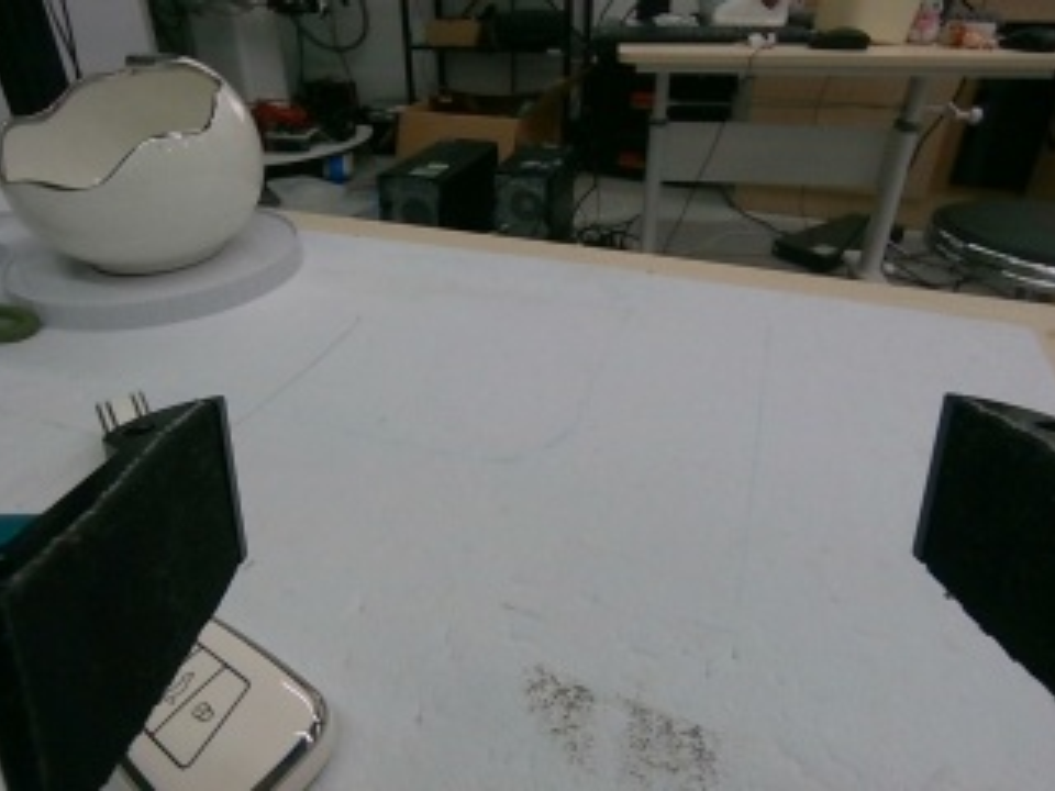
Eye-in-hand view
Panning which way, right or left, would be sensible if you want the fob centred in the shot?
Left.
To centre the fob by extending the frame, which side should I extend, right or left?
Left.
